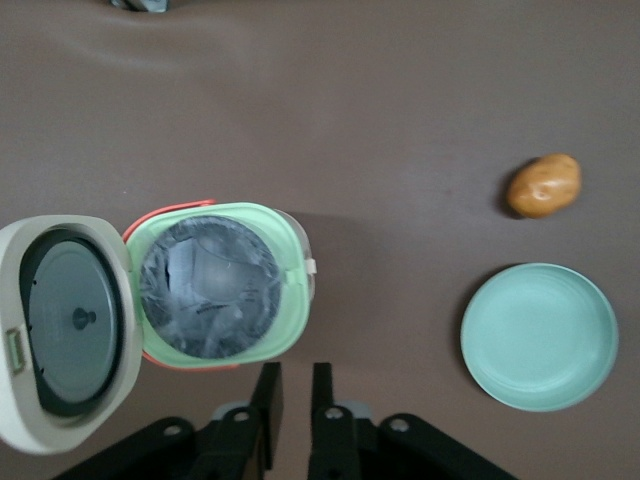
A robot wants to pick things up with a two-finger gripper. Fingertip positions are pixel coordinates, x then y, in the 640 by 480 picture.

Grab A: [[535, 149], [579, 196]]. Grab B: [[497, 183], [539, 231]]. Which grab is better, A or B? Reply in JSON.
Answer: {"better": "A", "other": "slips"}

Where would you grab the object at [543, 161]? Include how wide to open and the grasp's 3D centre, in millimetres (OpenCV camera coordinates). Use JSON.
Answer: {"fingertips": [[522, 160], [558, 215]], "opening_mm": 87, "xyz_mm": [282, -69, 499]}

